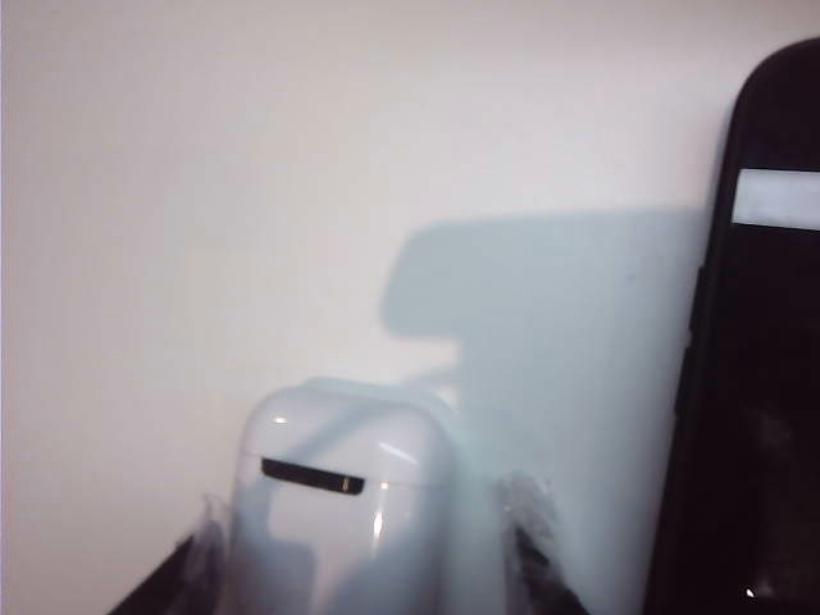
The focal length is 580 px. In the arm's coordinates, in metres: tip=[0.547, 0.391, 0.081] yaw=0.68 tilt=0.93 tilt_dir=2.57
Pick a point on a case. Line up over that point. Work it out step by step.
Case: at (340, 500)
Going straight down, the gripper lands at: (374, 531)
Gap right in the image ≈ -0.007 m
Gap up in the image ≈ 0.004 m
Image right, in the arm's axes = (cos(yaw), sin(yaw)) = (cos(0.68), sin(0.68)) = (0.778, 0.629)
Image up, in the arm's axes = (-sin(yaw), cos(yaw)) = (-0.629, 0.778)
Move = gap right * image right + gap up * image up = -0.007 * (0.778, 0.629) + 0.004 * (-0.629, 0.778) = (-0.008, -0.001) m
Target = tip + move = (0.547, 0.391) + (-0.008, -0.001) = (0.539, 0.390) m
Length of the move = sqrt((-0.008)^2 + (-0.001)^2) = 0.008 m
Lined up to begin with (within 0.02 m)? 0.008 < 0.02, so yes
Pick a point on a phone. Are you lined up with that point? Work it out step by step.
Phone: at (756, 386)
Going straight down, the gripper lands at: (374, 531)
Gap right in the image ≈ 0.061 m
Gap up in the image ≈ 0.023 m
Image right, in the arm's axes = (cos(yaw), sin(yaw)) = (cos(0.68), sin(0.68)) = (0.778, 0.629)
Image up, in the arm's axes = (-sin(yaw), cos(yaw)) = (-0.629, 0.778)
Move = gap right * image right + gap up * image up = 0.061 * (0.778, 0.629) + 0.023 * (-0.629, 0.778) = (0.033, 0.056) m
Target = tip + move = (0.547, 0.391) + (0.033, 0.056) = (0.580, 0.447) m
Length of the move = sqrt(0.033^2 + 0.056^2) = 0.065 m
Lined up (within 0.02 m)? 0.065 >= 0.02, so no
